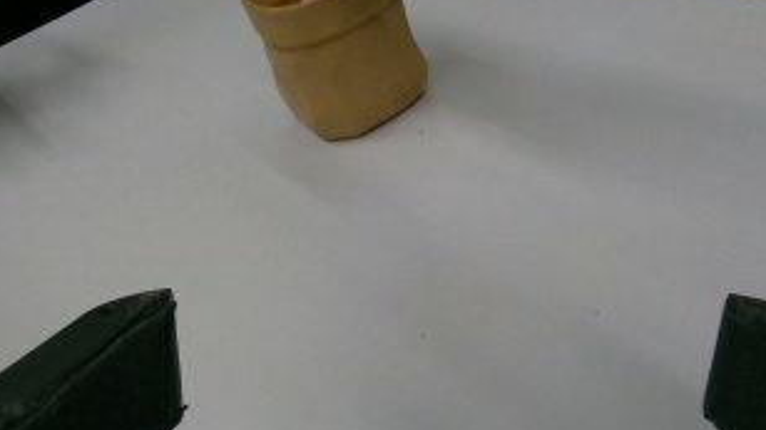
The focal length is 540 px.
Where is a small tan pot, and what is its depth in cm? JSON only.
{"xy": [349, 65], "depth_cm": 26.9}
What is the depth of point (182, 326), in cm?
24.2
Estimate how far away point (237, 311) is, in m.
0.240
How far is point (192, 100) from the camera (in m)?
0.370
